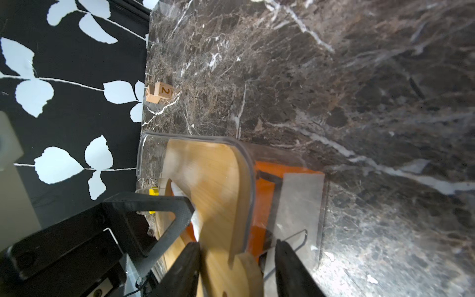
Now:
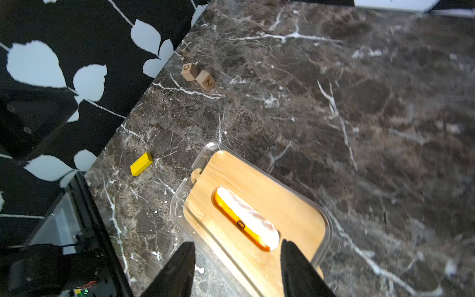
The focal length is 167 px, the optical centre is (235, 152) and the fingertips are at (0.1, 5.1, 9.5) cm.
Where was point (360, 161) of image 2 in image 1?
[333, 36]
